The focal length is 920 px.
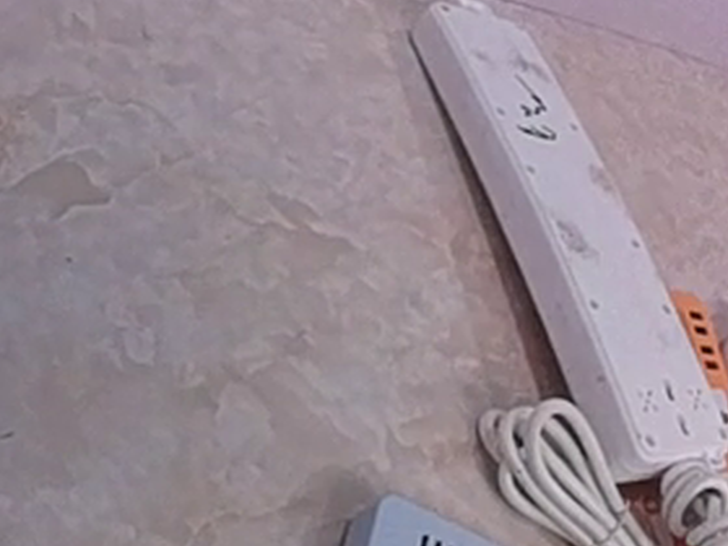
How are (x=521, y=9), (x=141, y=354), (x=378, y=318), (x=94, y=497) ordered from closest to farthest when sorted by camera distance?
(x=94, y=497) → (x=141, y=354) → (x=378, y=318) → (x=521, y=9)

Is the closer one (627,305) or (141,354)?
(141,354)

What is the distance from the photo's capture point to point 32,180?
37.1 cm

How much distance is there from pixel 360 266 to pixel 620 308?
0.13m

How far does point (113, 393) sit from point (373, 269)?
0.499 feet

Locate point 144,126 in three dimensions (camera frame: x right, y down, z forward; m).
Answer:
(-0.101, -0.070, 0.418)

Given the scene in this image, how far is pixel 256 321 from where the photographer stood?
1.290 feet

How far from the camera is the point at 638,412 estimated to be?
1.354 feet

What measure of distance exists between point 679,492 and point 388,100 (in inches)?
10.39

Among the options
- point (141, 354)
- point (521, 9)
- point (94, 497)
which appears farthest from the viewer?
point (521, 9)

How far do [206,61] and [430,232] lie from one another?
145 mm

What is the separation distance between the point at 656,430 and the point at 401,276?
143mm

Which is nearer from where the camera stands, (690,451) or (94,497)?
(94,497)

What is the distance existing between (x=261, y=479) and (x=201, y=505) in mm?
29

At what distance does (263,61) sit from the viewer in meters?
0.48

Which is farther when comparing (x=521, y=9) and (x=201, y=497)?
(x=521, y=9)

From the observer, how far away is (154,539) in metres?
0.32

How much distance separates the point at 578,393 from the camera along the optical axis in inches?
17.06

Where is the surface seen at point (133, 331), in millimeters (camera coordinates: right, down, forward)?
(-92, 23, 360)

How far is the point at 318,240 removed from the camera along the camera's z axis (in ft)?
1.43

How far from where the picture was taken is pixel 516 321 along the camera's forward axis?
480mm

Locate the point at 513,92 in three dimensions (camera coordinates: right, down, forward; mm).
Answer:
(88, -104, 522)

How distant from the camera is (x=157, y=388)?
1.156 ft
